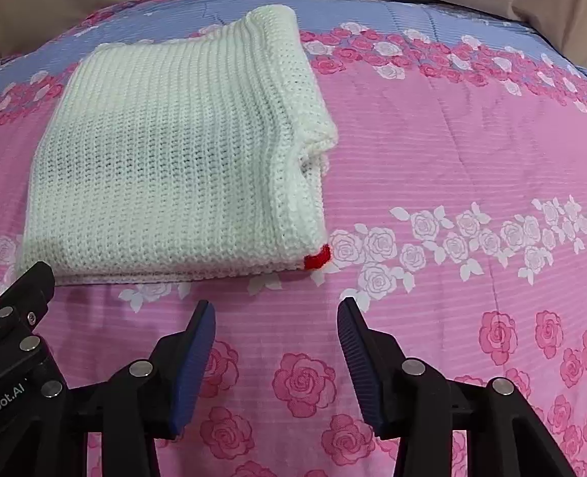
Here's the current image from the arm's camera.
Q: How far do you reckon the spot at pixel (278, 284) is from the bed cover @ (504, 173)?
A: 21 cm.
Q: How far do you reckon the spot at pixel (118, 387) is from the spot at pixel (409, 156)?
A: 24 cm.
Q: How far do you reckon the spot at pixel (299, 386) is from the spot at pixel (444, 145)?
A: 22 cm.
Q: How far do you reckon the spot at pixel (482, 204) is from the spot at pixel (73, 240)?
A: 30 cm.
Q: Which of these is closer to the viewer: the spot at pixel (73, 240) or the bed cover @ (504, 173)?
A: The spot at pixel (73, 240).
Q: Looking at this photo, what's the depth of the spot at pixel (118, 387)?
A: 6 cm.
